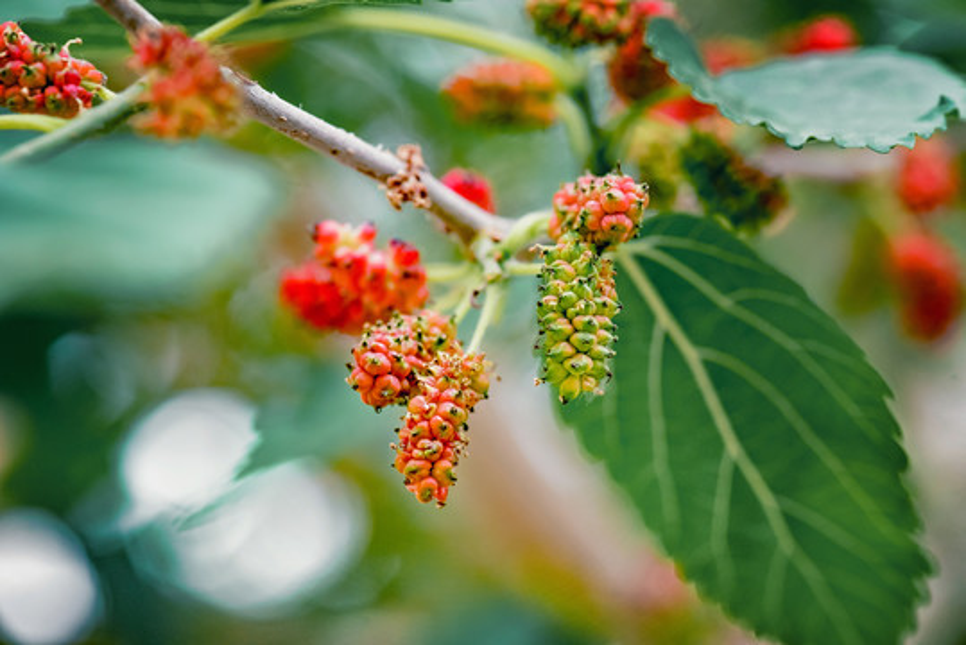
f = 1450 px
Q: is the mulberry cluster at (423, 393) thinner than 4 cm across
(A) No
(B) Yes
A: B
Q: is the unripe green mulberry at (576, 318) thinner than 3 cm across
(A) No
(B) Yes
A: B
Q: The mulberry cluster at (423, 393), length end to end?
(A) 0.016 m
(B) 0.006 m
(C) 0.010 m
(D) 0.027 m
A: D
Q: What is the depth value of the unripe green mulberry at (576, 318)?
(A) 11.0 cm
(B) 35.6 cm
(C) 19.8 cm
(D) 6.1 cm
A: C
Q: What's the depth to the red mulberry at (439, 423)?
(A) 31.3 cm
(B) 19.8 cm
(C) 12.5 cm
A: B
